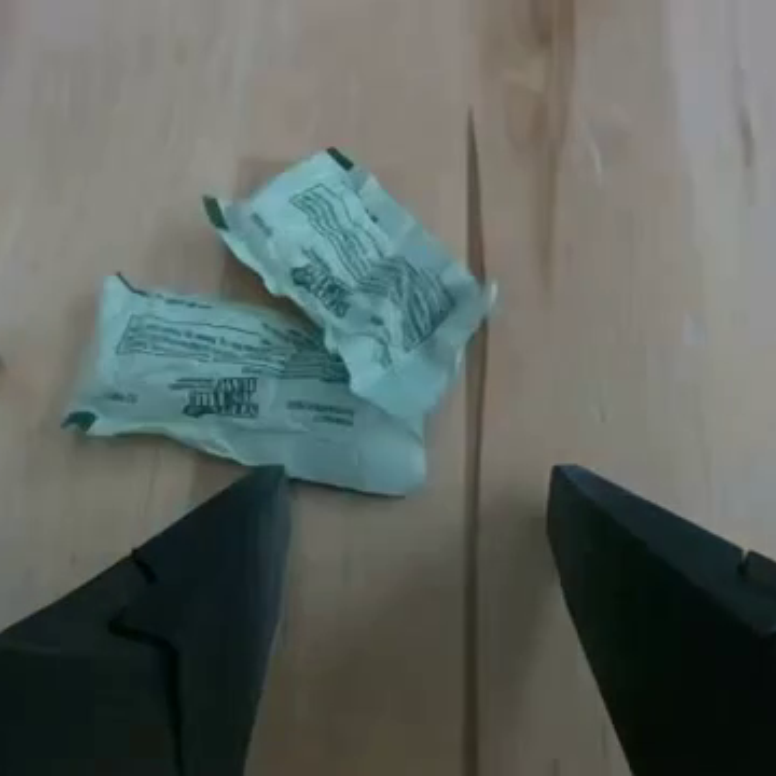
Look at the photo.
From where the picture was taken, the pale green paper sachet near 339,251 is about 12.0 cm away.
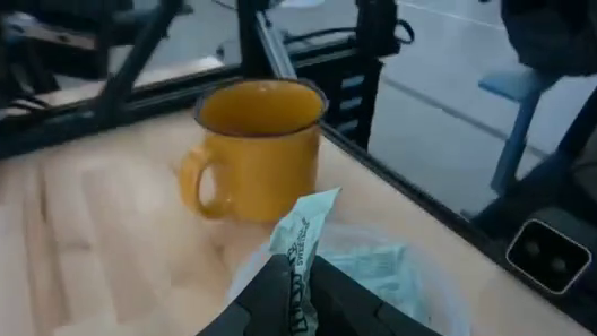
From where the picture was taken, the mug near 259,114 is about 34.6 cm away.
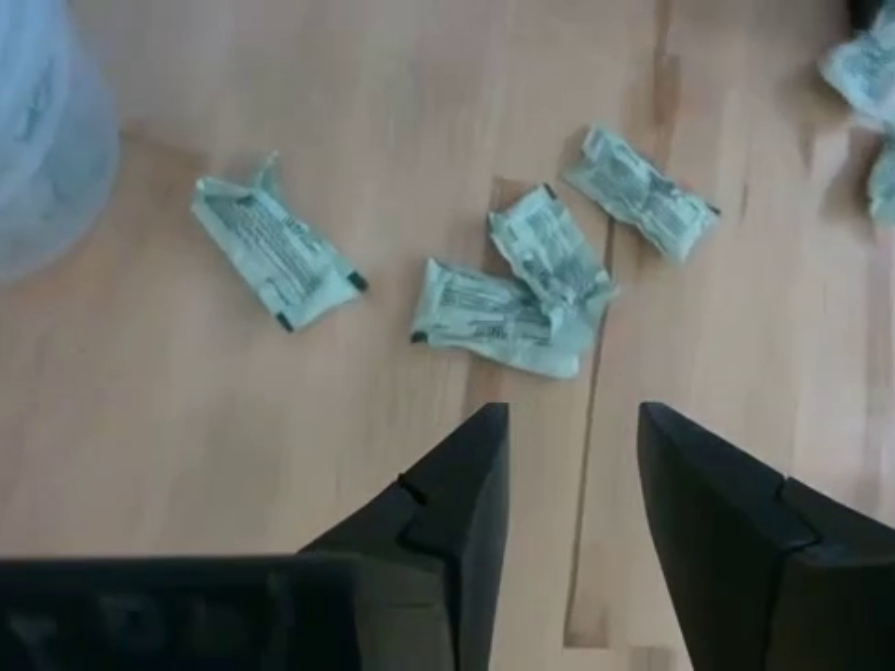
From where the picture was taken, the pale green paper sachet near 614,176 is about 21.2 cm away.
